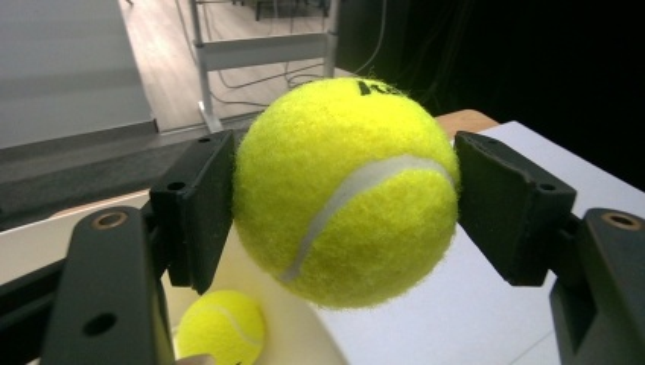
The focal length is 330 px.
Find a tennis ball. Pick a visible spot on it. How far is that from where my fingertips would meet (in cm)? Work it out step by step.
Where the fingertips would meet: pixel (336, 168), depth ≈ 10.8 cm
Tennis ball: pixel (346, 178), depth ≈ 6.6 cm
Ahead = object depth - fingertip depth = 6.6 - 10.8 = -4.2 cm
Right of the fingertips ≈ 0.0 cm
Down from the fingertips ≈ 0.4 cm
Straight-line distance = sqrt(ahead^2 + right^2 + down^2) = sqrt((-4.2)^2 + 0.0^2 + 0.4^2) = 4.2 cm
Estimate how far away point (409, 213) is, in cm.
6.8
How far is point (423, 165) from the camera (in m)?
0.070
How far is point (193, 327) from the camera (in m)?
0.241
